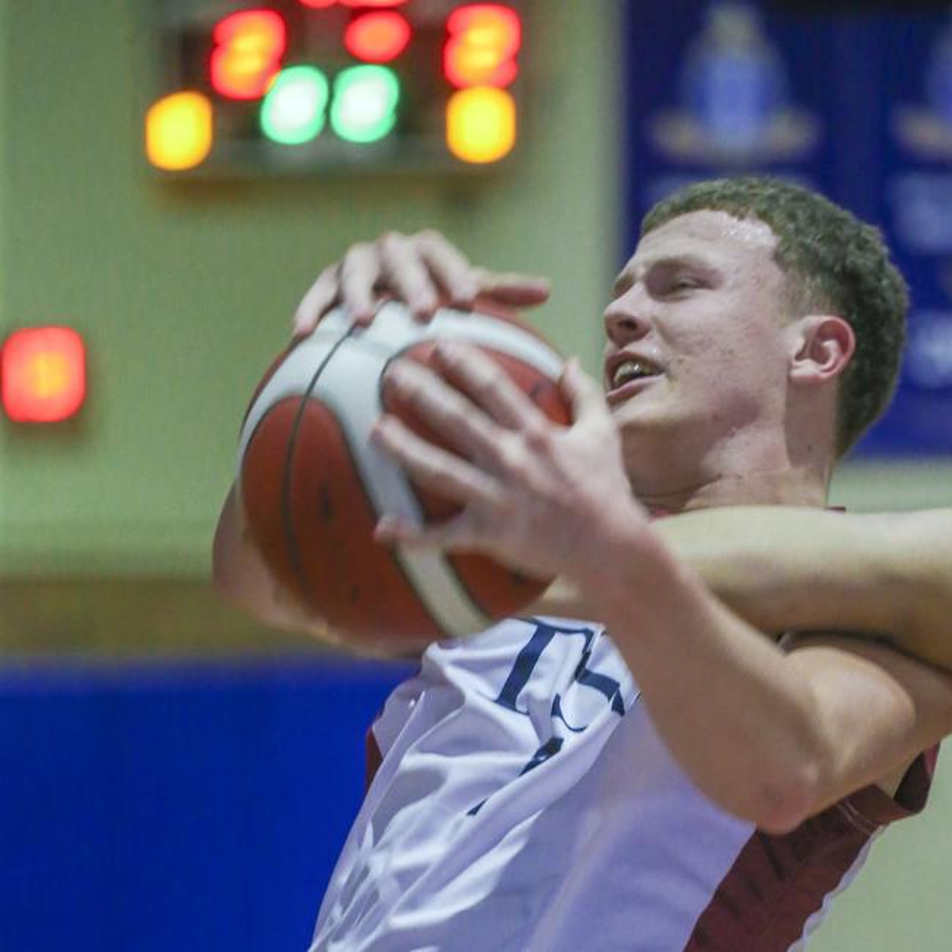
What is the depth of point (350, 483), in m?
3.498
